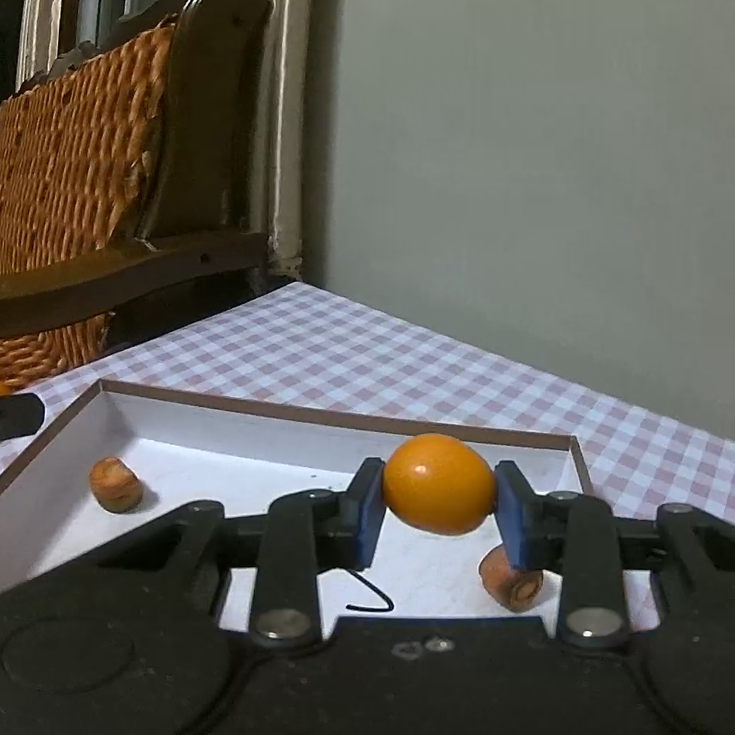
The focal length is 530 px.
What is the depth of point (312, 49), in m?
0.59
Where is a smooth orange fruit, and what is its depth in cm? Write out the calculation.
Pixel: (439, 485)
Opposite edges: (427, 530), (452, 438)
Apparent size = sqrt((452 - 427)**2 + (530 - 438)**2) = 95 px
Real size ~ 2.5 cm
Distance from the camera = focal length * real size / apparent size = 530 * 2.5 / 95 = 13.9 cm
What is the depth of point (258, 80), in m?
0.58
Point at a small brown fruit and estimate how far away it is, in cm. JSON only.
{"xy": [117, 488], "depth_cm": 26.1}
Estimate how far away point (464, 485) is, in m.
0.13
